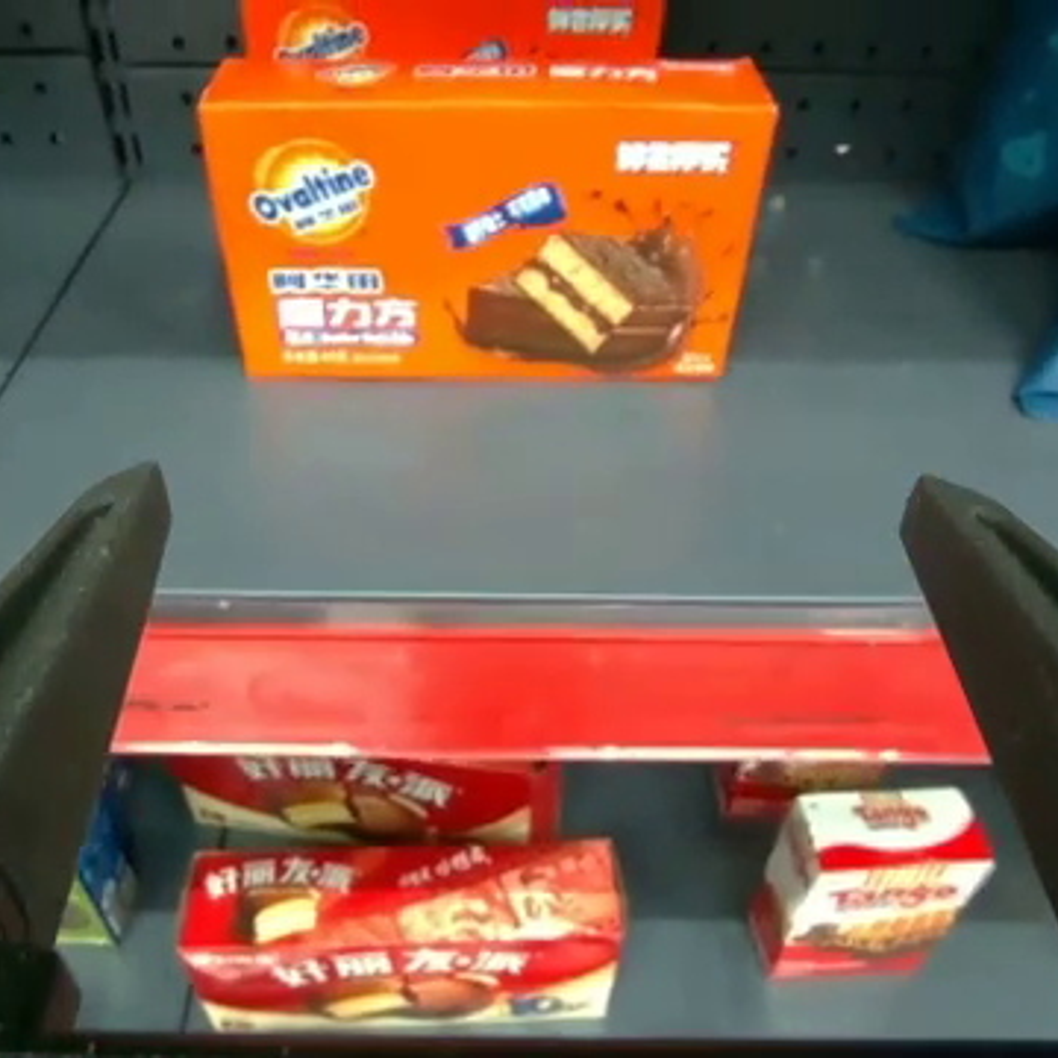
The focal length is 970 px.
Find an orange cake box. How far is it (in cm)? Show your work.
Location: (483, 210)
Opposite edges: (218, 218), (753, 218)
Apparent size = 753 - 218 = 535 px
Actual size ≈ 17.9 cm
Depth = focal length × actual size / apparent size = 970 × 17.9 / 535 = 32.5 cm
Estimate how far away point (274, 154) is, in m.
0.316
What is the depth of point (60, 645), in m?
0.091
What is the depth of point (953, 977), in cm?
59.5
